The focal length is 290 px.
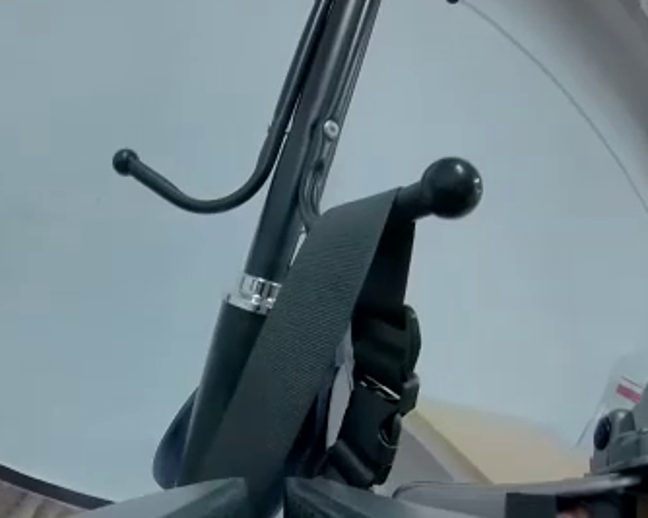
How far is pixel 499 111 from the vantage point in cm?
103.1

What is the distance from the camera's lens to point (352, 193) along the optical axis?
844mm

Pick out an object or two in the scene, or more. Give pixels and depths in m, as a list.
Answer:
- coat rack (307, 136): 0.205 m

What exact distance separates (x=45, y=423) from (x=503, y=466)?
1.36 meters

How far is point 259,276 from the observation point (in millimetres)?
198

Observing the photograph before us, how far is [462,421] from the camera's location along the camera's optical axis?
79.3 cm

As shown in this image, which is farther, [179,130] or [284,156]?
[179,130]

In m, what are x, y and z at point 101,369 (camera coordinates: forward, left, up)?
(0.636, 0.626, -0.287)

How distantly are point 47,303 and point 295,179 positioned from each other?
846mm

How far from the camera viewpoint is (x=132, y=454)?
656mm

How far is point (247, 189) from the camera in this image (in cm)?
21.0

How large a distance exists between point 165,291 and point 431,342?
836mm

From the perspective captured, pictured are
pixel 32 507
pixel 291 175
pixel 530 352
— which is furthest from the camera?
pixel 530 352

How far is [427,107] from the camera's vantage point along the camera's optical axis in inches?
36.39

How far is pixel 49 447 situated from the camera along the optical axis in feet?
1.86

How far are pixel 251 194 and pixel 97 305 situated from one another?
0.71 metres

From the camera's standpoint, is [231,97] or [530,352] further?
[530,352]

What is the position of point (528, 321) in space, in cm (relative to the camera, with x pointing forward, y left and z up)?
(111.1, -84.9, -21.0)
